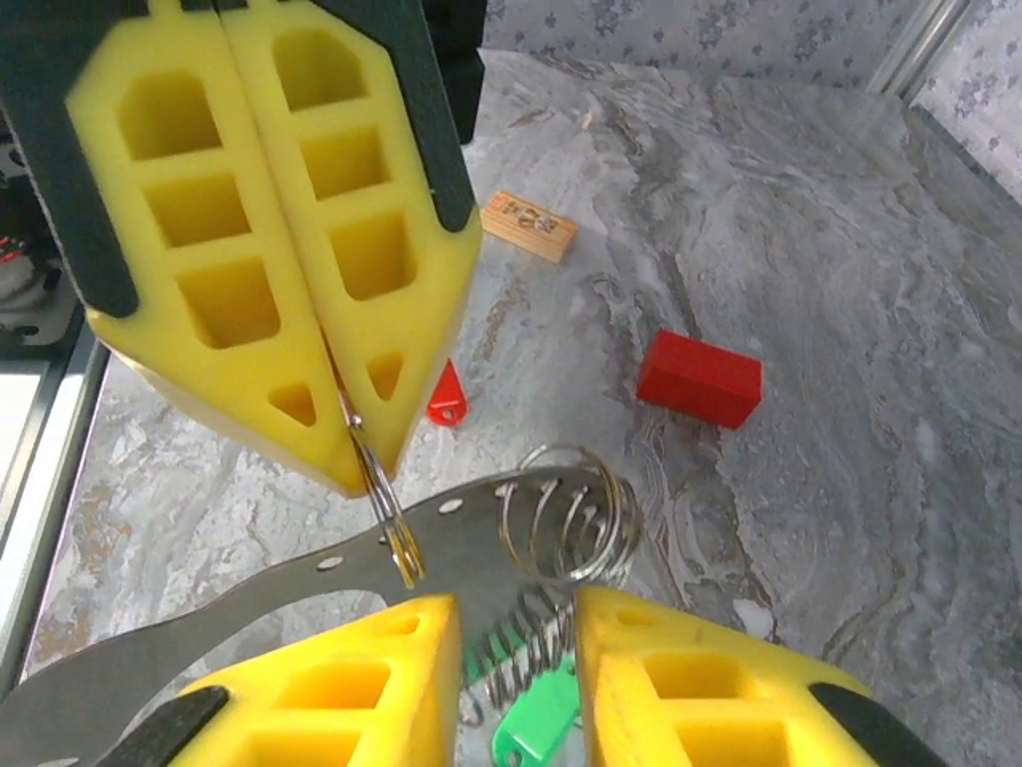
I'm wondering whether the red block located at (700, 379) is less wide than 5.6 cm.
yes
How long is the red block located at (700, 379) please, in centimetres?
about 6.4 cm
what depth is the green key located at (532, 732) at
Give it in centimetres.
about 23.5 cm
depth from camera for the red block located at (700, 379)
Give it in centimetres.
about 32.7 cm
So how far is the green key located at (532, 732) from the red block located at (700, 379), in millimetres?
about 187 mm
